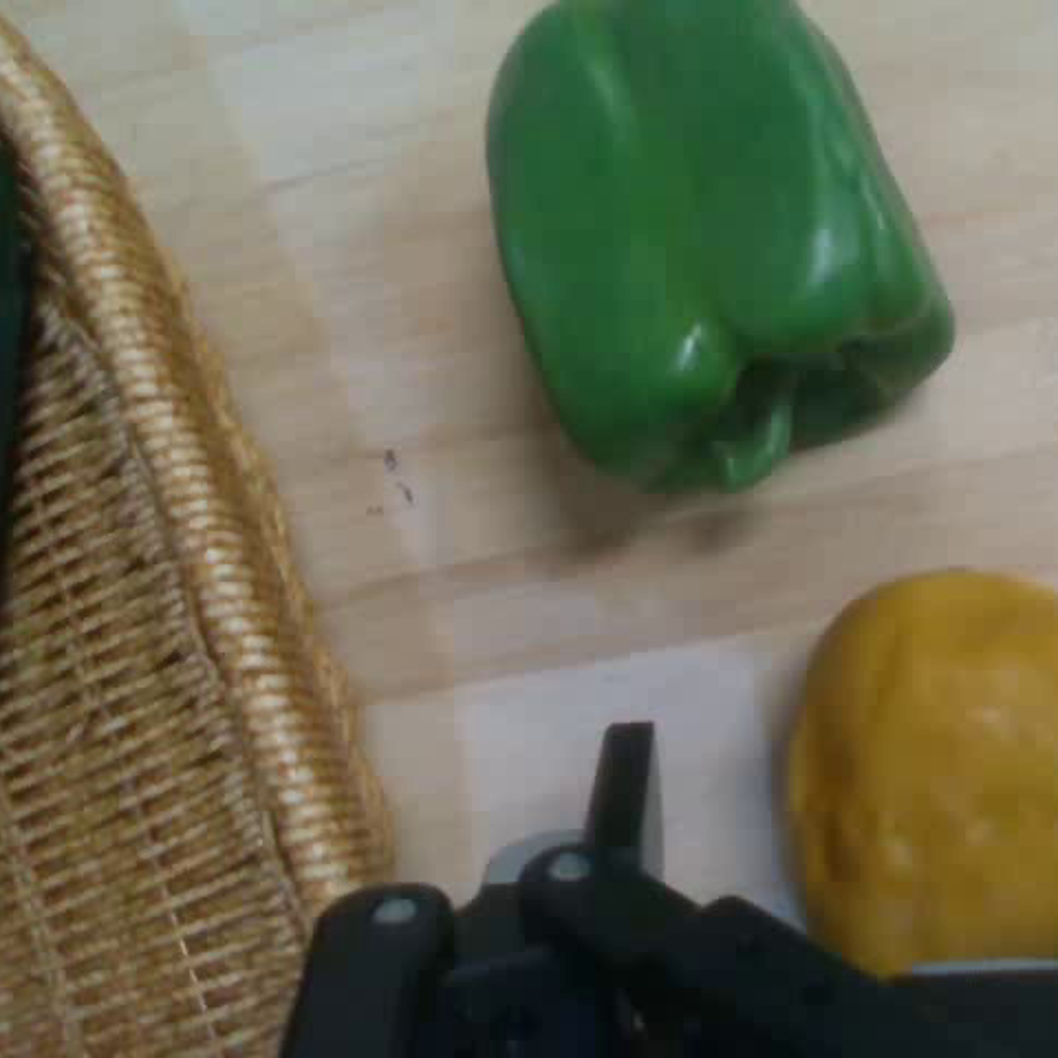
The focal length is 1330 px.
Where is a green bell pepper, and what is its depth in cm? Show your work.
Pixel: (728, 296)
Opposite edges: (516, 304), (876, 144)
Apparent size = sqrt((876 - 516)^2 + (304 - 144)^2) = 394 px
Real size ≈ 6.1 cm
Distance = focal length * real size / apparent size = 1330 * 6.1 / 394 = 20.6 cm
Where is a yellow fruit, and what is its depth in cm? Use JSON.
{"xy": [977, 821], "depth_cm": 20.4}
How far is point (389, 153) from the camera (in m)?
0.276
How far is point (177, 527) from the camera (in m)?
0.248
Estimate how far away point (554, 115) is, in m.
0.214
